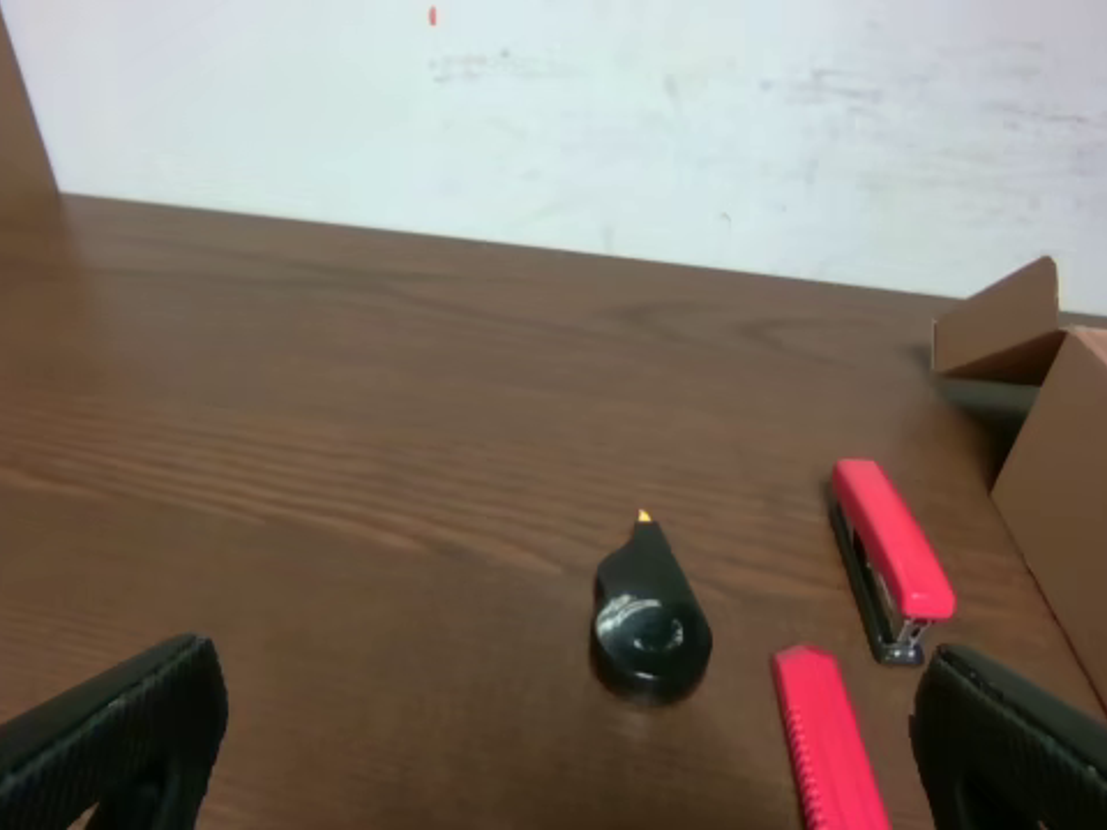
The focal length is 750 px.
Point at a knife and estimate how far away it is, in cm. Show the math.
Pixel: (829, 738)
Edge pixels: (788, 755), (859, 732)
Size in the image = √((859 − 788)² + (755 − 732)²) = 75 px
Actual size ≈ 2.5 cm
Depth = focal length × actual size / size in the image = 750 × 2.5 / 75 = 25.0 cm
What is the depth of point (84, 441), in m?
0.38
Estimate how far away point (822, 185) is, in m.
0.56
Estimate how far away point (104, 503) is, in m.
0.35
